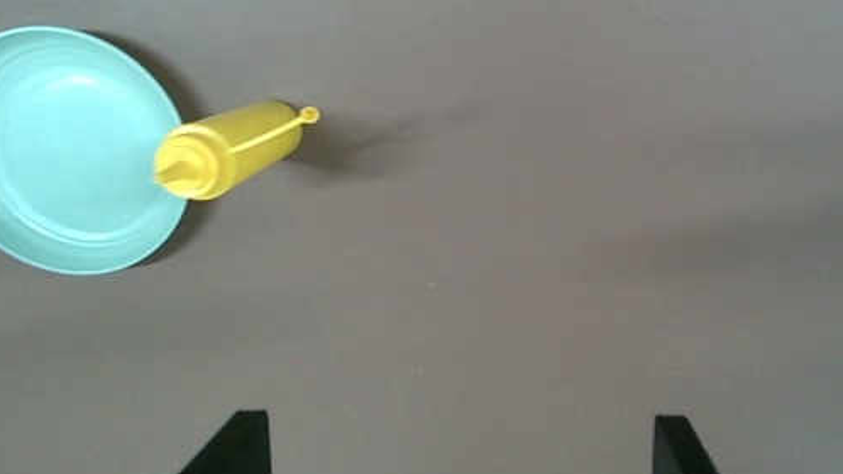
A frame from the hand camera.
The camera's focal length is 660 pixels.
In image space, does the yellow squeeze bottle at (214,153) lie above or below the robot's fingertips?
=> In the image, the yellow squeeze bottle at (214,153) is above the robot's fingertips.
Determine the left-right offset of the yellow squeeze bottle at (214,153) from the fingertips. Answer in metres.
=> For the yellow squeeze bottle at (214,153): 0.162 metres to the left.
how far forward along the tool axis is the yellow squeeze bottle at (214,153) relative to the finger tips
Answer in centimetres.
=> Still 23.0 centimetres.
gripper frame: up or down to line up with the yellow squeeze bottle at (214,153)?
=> In the gripper's frame, pointing straight at the yellow squeeze bottle at (214,153) requires the gripper to move up.
